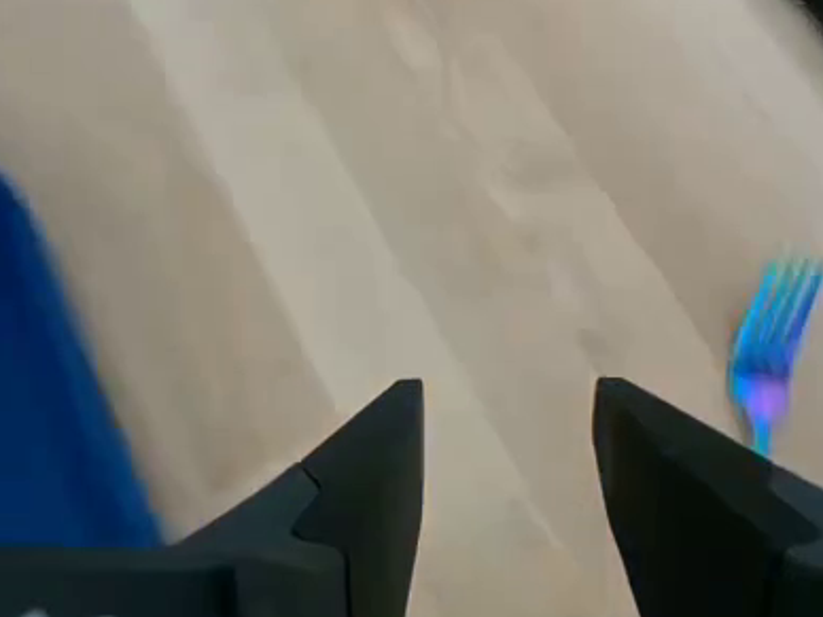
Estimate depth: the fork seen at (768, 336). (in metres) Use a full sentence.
The camera is separated from the fork seen at (768, 336) by 0.272 metres.

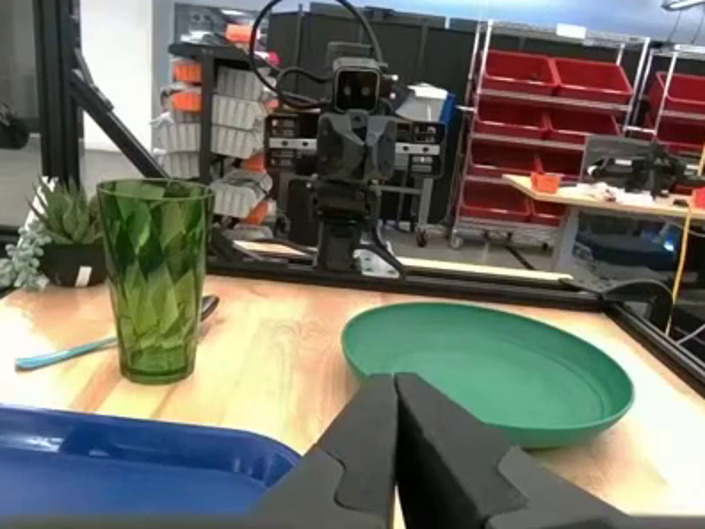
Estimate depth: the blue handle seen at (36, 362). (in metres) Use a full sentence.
The camera is separated from the blue handle seen at (36, 362) by 0.480 metres.

